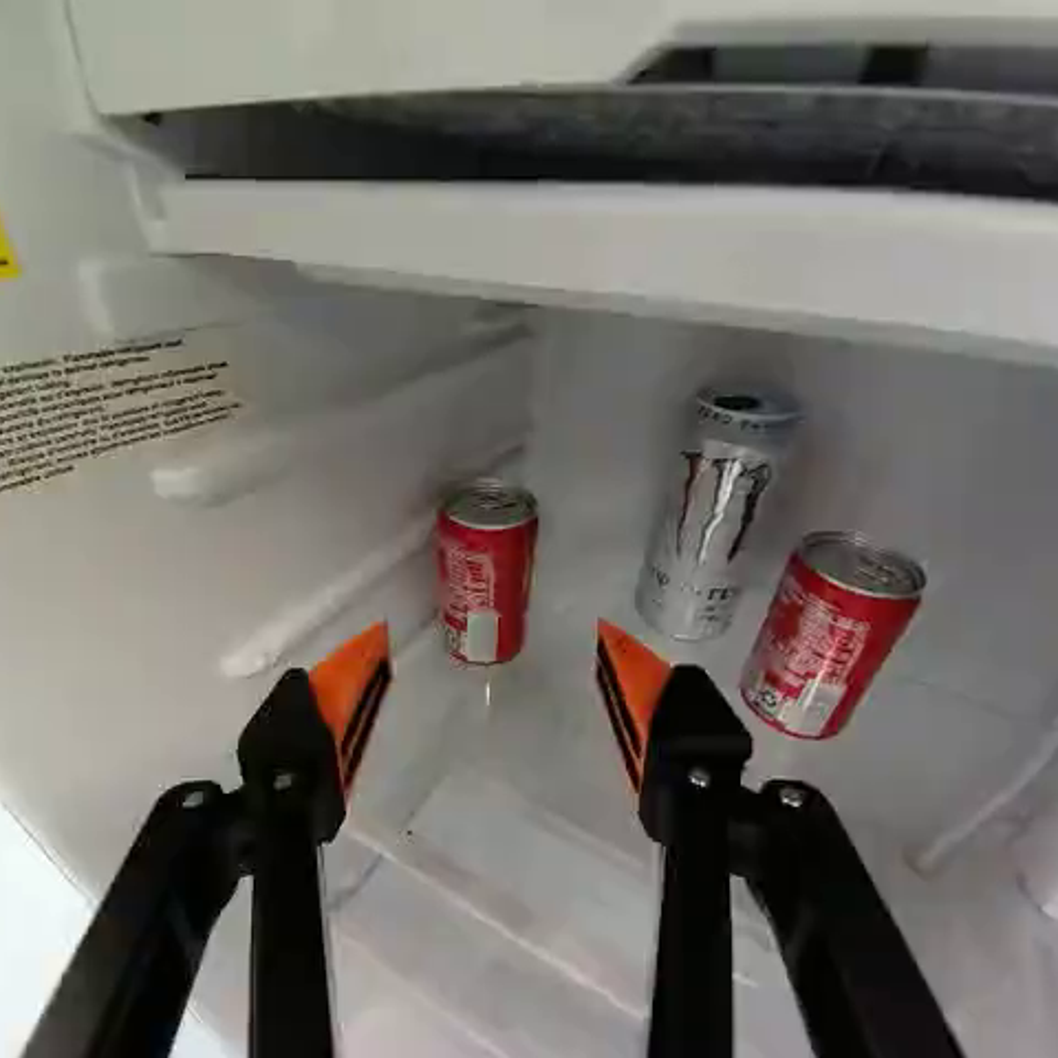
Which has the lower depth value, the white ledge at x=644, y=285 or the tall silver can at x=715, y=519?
the white ledge
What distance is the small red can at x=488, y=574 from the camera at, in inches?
11.2 in
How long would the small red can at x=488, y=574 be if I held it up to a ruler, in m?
0.111 m
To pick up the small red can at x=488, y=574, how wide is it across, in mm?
52 mm
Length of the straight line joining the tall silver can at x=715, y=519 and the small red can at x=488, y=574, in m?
0.131 m
